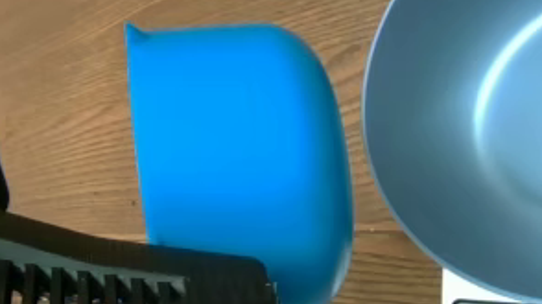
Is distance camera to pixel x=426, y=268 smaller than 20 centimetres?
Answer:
No.
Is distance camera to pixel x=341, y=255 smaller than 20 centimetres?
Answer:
Yes.
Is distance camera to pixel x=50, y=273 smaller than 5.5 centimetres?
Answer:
No.
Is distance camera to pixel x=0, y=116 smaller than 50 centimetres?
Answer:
No.
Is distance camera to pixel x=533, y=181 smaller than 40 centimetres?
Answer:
Yes.
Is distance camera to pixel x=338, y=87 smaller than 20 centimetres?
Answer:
No.
